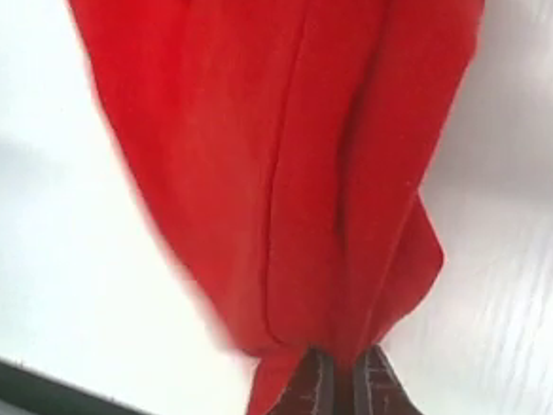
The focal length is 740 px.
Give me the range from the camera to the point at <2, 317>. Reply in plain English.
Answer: Its depth is about 344 mm.
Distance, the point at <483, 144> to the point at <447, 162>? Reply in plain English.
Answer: Roughly 13 mm in a straight line.
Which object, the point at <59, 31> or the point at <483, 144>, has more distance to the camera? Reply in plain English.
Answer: The point at <59, 31> is further away.
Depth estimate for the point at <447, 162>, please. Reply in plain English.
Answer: Roughly 241 mm from the viewpoint.
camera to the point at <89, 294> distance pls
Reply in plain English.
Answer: Somewhere near 319 mm.
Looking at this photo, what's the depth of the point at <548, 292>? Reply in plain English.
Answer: Roughly 234 mm from the viewpoint.
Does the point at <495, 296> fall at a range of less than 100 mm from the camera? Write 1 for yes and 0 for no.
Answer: 0
